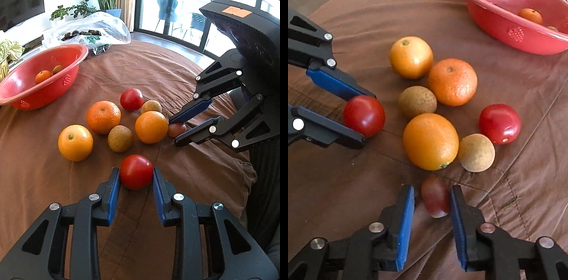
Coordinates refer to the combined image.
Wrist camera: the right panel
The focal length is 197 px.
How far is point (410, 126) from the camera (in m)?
0.12
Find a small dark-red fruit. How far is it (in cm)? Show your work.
Pixel: (435, 197)
Endpoints: (434, 175), (436, 218)
Apparent size = √((436 − 434)² + (218 − 175)²) = 43 px
True size ≈ 2.8 cm
Distance from the camera = focal length × true size / apparent size = 197 × 2.8 / 43 = 12.8 cm
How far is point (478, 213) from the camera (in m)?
0.09
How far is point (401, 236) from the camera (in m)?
0.07
